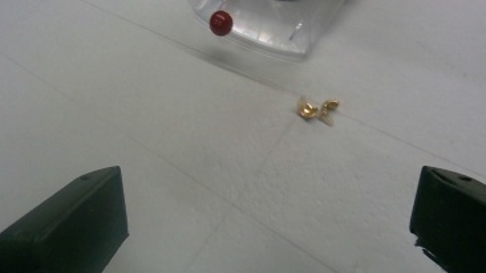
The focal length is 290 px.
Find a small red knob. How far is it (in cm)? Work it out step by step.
Pixel: (221, 23)
Opposite edges: (210, 23), (233, 23)
Span in the image = 233 − 210 = 23 px
Actual span ≈ 1.6 cm
Distance = focal length × actual span ÷ span in the image = 290 × 1.6 ÷ 23 = 20.2 cm
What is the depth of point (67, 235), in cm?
6.2
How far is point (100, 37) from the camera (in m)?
0.264
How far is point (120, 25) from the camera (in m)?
0.268
